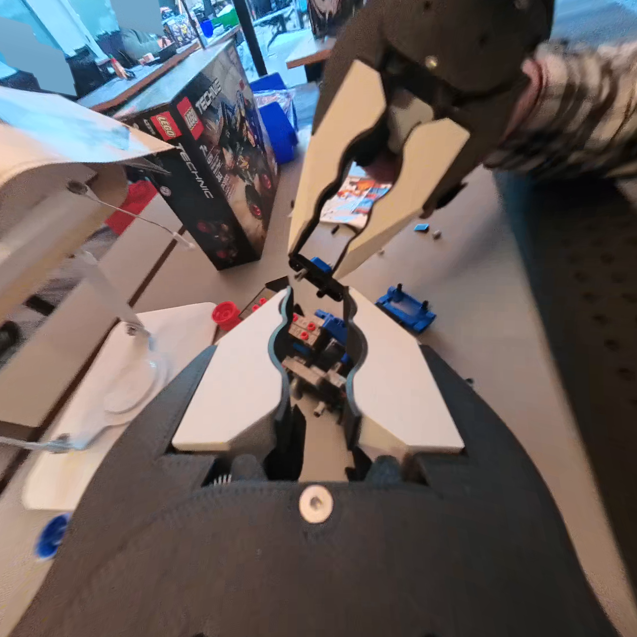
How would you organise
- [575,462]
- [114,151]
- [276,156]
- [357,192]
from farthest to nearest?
[276,156] > [357,192] > [114,151] > [575,462]

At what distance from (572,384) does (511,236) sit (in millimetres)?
173

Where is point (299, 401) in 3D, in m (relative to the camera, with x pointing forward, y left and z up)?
(0.248, 0.017, -0.077)

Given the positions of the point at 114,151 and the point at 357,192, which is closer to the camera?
the point at 114,151

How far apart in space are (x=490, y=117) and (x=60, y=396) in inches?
19.37

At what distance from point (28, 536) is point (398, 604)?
0.37m

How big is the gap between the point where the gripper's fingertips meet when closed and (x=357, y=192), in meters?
0.32

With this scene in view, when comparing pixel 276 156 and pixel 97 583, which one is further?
pixel 276 156

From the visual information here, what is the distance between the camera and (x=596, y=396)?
7.07 inches

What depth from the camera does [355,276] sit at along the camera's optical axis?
0.32 meters

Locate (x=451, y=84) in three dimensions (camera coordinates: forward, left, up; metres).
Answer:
(0.127, -0.063, 0.111)

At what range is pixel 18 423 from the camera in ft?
1.06

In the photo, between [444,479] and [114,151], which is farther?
[114,151]

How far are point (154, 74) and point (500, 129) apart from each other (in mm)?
2683

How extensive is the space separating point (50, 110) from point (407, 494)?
36.3 centimetres

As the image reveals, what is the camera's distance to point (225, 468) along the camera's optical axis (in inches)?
2.50

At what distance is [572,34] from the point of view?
1.98 metres

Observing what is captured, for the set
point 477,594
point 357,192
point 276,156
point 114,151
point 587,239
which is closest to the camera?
point 477,594

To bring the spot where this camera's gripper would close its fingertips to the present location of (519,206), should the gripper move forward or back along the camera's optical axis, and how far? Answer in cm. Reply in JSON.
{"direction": "forward", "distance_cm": 14.2}

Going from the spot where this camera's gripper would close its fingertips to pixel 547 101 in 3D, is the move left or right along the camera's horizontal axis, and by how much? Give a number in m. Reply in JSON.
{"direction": "right", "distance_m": 0.164}

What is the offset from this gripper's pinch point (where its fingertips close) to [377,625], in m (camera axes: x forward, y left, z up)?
(-0.115, -0.008, -0.058)

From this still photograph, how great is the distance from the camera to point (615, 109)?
0.665ft

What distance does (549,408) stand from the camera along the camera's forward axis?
19.5cm

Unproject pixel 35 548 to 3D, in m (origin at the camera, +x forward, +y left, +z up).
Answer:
(0.210, 0.222, -0.181)

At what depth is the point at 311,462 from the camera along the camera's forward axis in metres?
0.22

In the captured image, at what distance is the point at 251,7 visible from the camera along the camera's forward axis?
412.6cm

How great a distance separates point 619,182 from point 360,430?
40.5 centimetres
